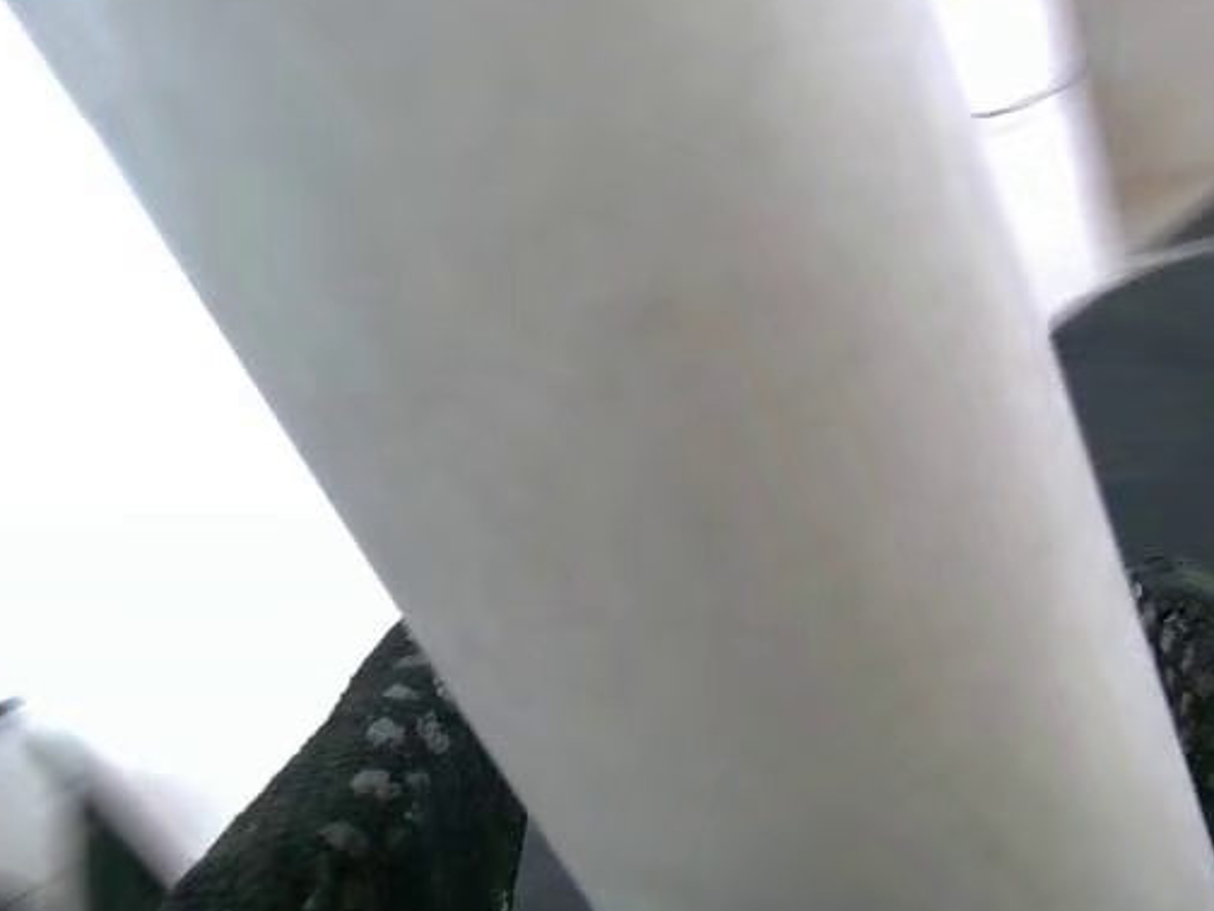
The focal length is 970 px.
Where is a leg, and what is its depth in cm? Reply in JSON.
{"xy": [694, 444], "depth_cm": 5.1}
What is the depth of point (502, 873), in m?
0.072
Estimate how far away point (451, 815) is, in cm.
6.6
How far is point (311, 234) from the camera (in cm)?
5.2
